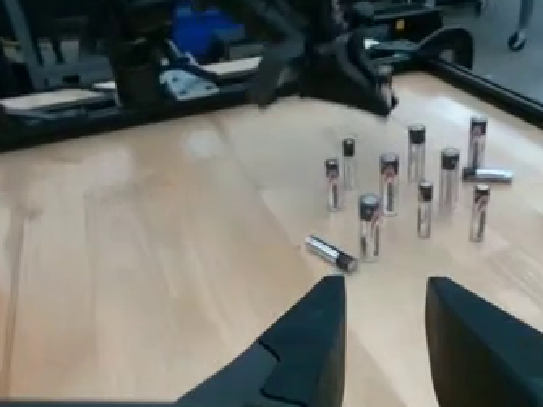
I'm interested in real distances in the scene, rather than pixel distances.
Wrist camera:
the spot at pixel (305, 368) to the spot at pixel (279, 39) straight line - 40.4 cm
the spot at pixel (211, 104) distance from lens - 63.3 cm
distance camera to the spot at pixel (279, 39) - 43.9 cm
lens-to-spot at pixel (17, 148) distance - 59.0 cm
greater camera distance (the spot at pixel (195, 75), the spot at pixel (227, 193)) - the spot at pixel (195, 75)
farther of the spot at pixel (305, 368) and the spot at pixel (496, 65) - the spot at pixel (496, 65)
